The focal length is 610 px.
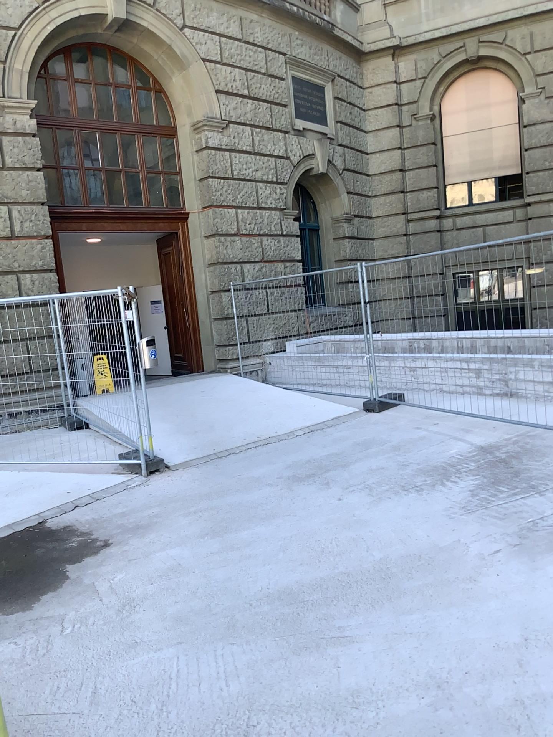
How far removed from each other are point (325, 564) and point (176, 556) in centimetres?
108

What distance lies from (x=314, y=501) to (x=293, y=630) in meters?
1.96

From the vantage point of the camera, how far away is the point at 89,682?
9.30ft

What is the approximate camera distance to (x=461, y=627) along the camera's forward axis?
9.50 feet

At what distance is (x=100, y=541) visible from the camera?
4.60 m

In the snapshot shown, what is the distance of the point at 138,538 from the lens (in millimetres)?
4590

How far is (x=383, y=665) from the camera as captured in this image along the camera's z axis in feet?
8.79

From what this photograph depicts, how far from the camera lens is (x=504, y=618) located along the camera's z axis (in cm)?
293

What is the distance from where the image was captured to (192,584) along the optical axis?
372cm

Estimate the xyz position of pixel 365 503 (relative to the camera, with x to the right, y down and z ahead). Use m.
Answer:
(0.70, 1.11, 4.76)

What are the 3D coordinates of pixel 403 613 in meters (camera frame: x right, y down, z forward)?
(0.65, 1.27, 3.09)

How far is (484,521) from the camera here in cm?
411

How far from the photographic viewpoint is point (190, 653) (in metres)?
2.96

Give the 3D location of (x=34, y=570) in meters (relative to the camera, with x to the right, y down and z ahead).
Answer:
(-1.67, 1.45, 4.25)
